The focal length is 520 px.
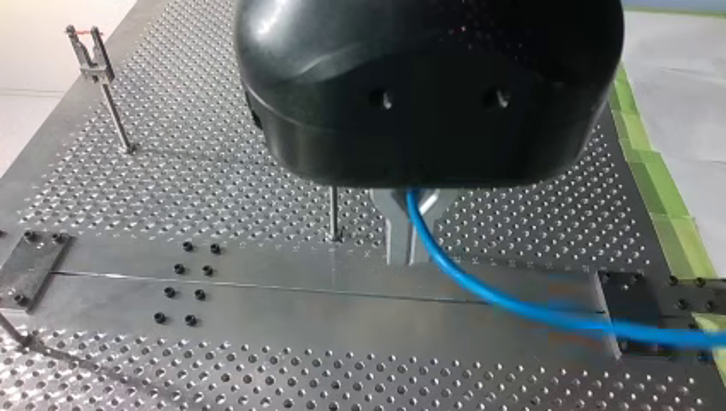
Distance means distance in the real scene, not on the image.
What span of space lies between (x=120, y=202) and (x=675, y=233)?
652 mm

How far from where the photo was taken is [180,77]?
2.601ft

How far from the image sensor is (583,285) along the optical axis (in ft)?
1.831

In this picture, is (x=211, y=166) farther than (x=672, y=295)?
Yes

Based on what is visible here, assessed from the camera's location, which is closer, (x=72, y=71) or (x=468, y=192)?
(x=468, y=192)

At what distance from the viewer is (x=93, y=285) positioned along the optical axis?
21.13 inches

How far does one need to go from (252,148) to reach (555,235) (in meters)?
0.396

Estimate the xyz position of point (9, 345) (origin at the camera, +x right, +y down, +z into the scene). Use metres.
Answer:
(-0.336, 0.120, 0.488)

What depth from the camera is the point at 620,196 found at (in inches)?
25.69

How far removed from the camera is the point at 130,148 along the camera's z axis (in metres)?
0.676

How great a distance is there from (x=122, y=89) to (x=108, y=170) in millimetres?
175

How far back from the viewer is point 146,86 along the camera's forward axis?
774mm

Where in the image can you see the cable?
[514,303]

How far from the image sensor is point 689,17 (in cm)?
99.7

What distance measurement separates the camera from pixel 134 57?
32.47 inches

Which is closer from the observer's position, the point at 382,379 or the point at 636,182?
the point at 382,379

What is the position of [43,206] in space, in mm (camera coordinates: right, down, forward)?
(-376, -12, 607)

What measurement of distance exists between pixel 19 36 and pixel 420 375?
1844 millimetres
